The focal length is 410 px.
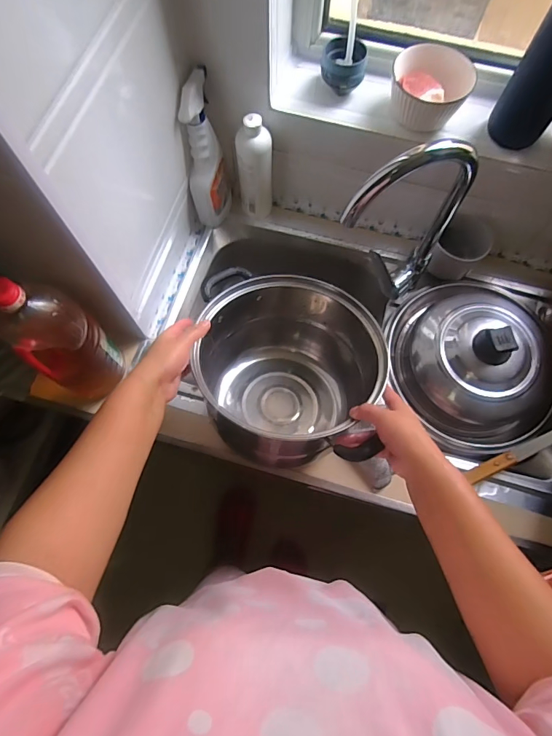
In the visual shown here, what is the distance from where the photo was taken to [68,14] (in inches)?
25.58

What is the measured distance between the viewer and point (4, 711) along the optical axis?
8.99 inches

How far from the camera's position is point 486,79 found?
24.97 inches

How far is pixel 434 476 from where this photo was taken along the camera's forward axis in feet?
1.423

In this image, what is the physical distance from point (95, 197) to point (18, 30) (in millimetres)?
250

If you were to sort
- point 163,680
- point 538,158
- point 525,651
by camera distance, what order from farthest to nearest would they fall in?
point 538,158 > point 525,651 > point 163,680

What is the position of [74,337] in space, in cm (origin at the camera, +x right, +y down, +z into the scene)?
(-27.5, -4.2, 56.5)

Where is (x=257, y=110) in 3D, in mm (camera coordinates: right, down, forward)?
(-31, -424, 683)

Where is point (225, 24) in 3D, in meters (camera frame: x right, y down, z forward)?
(-0.071, -0.484, 0.584)

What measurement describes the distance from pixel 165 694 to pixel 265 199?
0.765 metres

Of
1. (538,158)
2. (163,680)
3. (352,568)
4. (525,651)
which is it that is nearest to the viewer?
(163,680)

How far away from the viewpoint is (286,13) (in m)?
0.628

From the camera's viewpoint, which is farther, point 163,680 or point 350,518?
point 350,518

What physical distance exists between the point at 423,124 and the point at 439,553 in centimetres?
62.8

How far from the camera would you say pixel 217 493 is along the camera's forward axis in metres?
1.324

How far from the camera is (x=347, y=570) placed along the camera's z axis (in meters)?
1.330

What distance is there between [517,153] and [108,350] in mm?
729

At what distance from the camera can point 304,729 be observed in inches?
9.37

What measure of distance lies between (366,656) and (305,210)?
0.778 m

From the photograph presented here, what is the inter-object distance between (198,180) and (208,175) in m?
0.020

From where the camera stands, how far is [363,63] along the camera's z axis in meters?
0.642

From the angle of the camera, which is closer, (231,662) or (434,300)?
(231,662)

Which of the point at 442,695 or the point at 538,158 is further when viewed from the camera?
the point at 538,158
